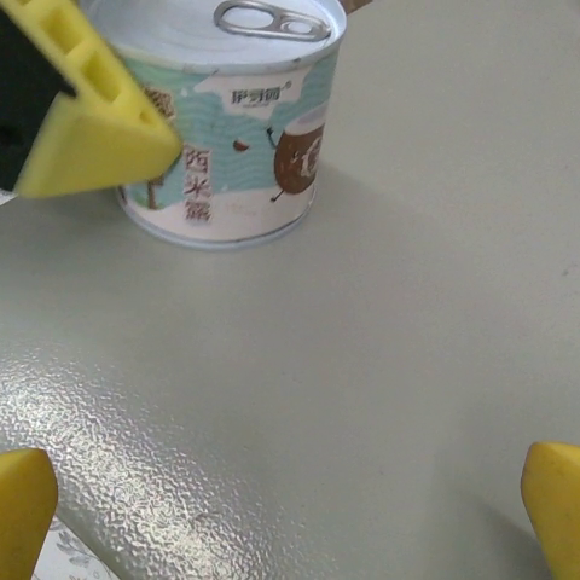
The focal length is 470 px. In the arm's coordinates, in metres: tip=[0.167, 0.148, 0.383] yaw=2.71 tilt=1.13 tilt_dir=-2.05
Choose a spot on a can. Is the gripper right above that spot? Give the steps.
Can: pixel (238, 71)
Spot straight below the gripper: (281, 501)
Gap right in the image ~ -0.014 m
Gap up in the image ~ 0.081 m
Image right, in the arm's axes = (cos(yaw), sin(yaw)) = (cos(2.71), sin(2.71)) = (-0.908, 0.418)
Image up, in the arm's axes = (-sin(yaw), cos(yaw)) = (-0.418, -0.908)
Move = gap right * image right + gap up * image up = -0.014 * (-0.908, 0.418) + 0.081 * (-0.418, -0.908) = (-0.021, -0.079) m
New position = tip + move = (0.167, 0.148) + (-0.021, -0.079) = (0.146, 0.069) m
Length of the move = sqrt((-0.021)**2 + (-0.079)**2) = 0.082 m
Lined up (within 0.02 m)? 0.082 >= 0.02, so no
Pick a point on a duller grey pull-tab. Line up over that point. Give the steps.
Duller grey pull-tab: pixel (289, 24)
Spot straight below the gripper: (281, 501)
Gap right in the image ~ -0.001 m
Gap up in the image ~ 0.108 m
Image right, in the arm's axes = (cos(yaw), sin(yaw)) = (cos(2.71), sin(2.71)) = (-0.908, 0.418)
Image up, in the arm's axes = (-sin(yaw), cos(yaw)) = (-0.418, -0.908)
Move = gap right * image right + gap up * image up = -0.001 * (-0.908, 0.418) + 0.108 * (-0.418, -0.908) = (-0.044, -0.098) m
New position = tip + move = (0.167, 0.148) + (-0.044, -0.098) = (0.123, 0.050) m
Length of the move = sqrt((-0.044)**2 + (-0.098)**2) = 0.107 m
Already lined up (within 0.02 m)? 0.107 >= 0.02, so no
